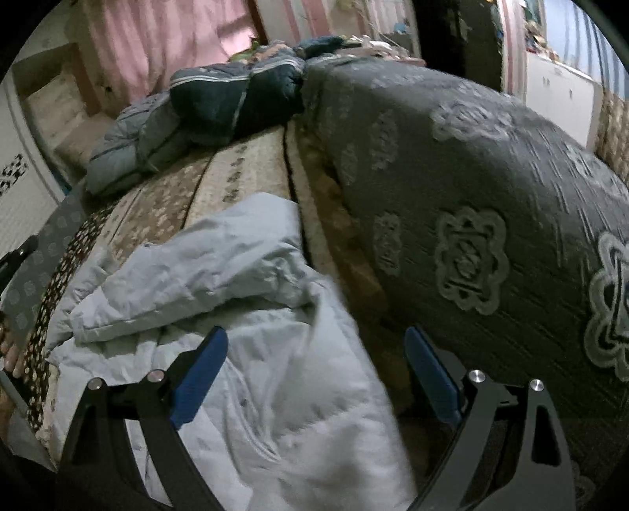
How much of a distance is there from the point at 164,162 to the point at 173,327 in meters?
1.037

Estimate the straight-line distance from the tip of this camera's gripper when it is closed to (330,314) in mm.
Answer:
69

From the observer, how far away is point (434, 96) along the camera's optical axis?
180mm

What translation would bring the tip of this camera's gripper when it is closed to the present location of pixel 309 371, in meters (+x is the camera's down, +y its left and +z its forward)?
(0.047, 0.006, 0.034)

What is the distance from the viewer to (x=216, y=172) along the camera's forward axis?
0.702 metres

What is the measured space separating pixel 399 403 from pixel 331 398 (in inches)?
3.95

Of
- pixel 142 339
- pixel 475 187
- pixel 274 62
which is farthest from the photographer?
pixel 274 62

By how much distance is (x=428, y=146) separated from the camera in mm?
169

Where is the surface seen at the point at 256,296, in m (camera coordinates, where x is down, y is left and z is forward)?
(0.046, 0.072, 0.282)

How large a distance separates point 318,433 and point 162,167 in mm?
1249

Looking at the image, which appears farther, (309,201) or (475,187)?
(309,201)

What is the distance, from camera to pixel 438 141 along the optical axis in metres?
0.157

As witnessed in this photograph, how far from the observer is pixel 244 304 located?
0.275 meters

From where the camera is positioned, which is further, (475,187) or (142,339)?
(142,339)

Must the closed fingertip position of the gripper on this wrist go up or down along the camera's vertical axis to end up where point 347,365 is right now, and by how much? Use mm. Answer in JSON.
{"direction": "down", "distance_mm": 42}

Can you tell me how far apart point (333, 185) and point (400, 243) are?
0.251 meters

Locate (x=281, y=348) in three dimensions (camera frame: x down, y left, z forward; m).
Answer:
(0.085, 0.033, 0.214)

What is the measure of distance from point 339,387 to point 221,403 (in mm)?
122

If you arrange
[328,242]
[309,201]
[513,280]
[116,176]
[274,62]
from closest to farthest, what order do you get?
[513,280] → [328,242] → [309,201] → [274,62] → [116,176]

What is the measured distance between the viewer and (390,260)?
0.256 m

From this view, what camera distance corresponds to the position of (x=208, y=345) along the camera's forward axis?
0.307ft

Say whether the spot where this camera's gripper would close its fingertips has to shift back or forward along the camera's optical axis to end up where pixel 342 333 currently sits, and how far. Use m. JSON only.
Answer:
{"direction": "forward", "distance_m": 0.054}

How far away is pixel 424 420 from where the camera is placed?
7.08 inches

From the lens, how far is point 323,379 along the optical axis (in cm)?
15.8

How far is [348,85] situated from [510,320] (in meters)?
0.394

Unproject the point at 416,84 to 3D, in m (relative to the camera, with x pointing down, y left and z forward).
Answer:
(-0.207, -0.119, 0.215)

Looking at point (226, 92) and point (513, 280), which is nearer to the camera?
point (513, 280)
